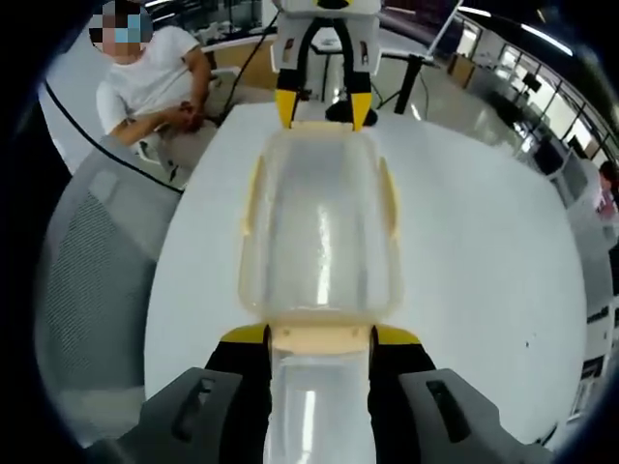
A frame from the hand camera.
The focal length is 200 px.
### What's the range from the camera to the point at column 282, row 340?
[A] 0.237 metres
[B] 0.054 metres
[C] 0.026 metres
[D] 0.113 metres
D

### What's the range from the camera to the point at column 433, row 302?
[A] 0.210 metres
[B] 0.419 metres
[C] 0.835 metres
A

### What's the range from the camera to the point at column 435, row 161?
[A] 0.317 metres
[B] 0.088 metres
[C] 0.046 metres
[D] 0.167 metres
A

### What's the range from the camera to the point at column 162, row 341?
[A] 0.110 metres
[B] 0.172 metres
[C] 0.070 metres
B

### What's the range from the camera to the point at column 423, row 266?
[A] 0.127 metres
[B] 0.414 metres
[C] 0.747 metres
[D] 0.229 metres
D

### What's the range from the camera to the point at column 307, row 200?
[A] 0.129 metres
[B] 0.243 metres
B

